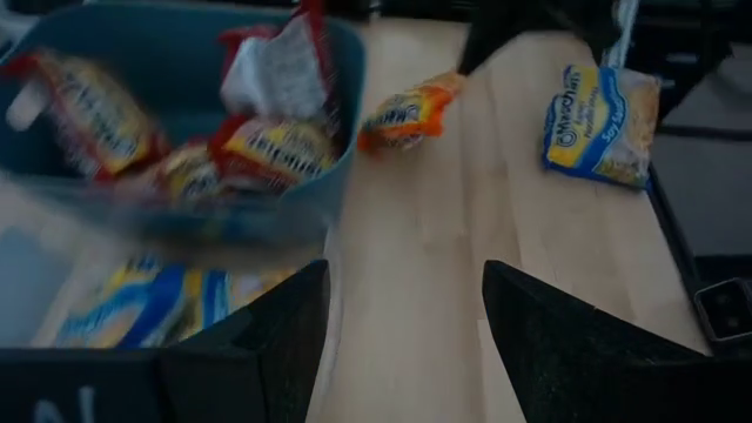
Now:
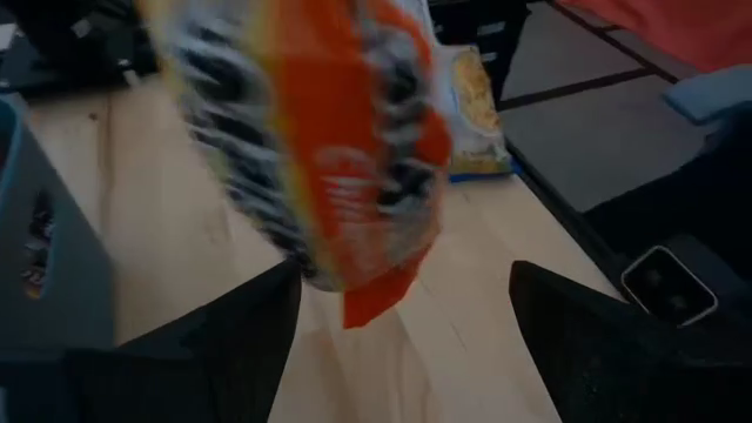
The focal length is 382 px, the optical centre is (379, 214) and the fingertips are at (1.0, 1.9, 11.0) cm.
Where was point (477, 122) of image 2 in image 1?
[633, 142]
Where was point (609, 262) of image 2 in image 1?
[693, 282]
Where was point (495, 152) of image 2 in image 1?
[637, 168]
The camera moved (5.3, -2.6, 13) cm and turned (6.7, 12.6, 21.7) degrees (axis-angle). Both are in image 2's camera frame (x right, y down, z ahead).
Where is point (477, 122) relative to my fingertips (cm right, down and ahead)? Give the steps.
In image 1: (633, 142)
Lens distortion: small, but there's too little parallax to triangulate reliably
Estimated depth: about 31.2 cm
Right of the camera = (x - centre x) * depth / focal length = (477 - 379) * 31.2 / 382 = 8.0 cm
Down from the camera = (y - centre y) * depth / focal length = (122 - 214) * 31.2 / 382 = -7.5 cm
Offset = (right, down, depth) - fingertips = (8.0, -7.5, 31.2) - (1.0, 1.9, 11.0) = (7.0, -9.4, 20.2) cm
Is that point where the fingertips would close? no
